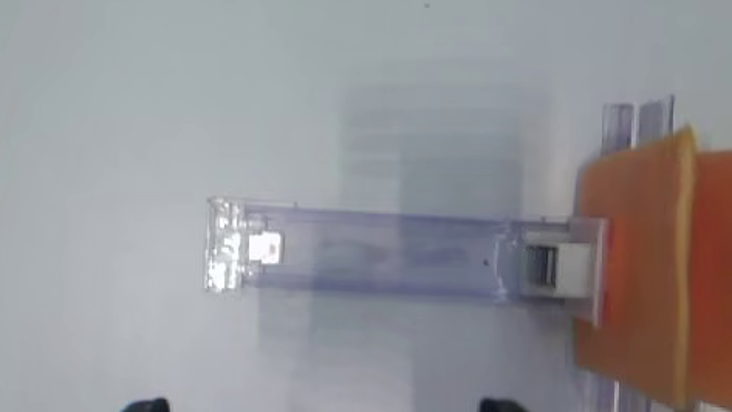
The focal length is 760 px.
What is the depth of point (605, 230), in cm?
27.6
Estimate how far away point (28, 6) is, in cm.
31.5
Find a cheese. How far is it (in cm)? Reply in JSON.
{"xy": [667, 271], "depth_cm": 23.2}
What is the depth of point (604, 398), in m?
0.327
